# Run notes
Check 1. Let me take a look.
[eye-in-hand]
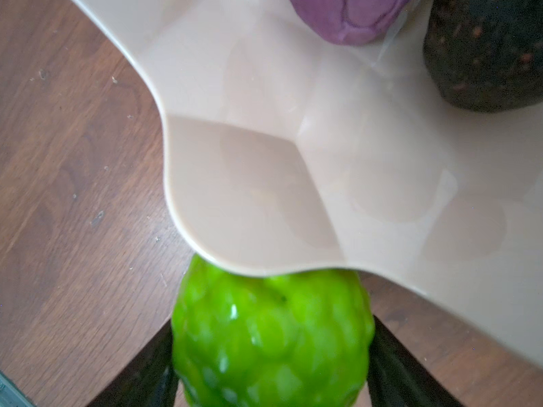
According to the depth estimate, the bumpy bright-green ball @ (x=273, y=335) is 62 mm from the camera.
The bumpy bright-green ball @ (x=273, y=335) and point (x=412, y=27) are 134 mm apart.
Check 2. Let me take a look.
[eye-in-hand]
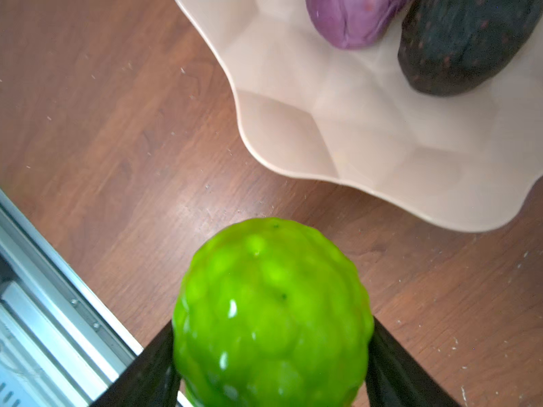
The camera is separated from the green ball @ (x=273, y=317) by 63 mm.
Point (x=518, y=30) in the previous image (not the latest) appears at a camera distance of 59 mm.
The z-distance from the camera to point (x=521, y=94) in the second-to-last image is 70 mm.
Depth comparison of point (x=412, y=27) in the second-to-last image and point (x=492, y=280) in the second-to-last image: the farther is point (x=412, y=27) in the second-to-last image.
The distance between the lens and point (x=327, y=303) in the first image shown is 67 mm.
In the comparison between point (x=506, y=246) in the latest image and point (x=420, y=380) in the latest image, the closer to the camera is point (x=420, y=380) in the latest image.
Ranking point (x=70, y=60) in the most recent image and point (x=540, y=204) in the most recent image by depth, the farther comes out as point (x=70, y=60) in the most recent image.
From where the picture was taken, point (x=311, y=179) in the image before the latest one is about 85 mm away.
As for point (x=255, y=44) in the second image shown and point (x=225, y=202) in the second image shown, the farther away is point (x=225, y=202) in the second image shown.
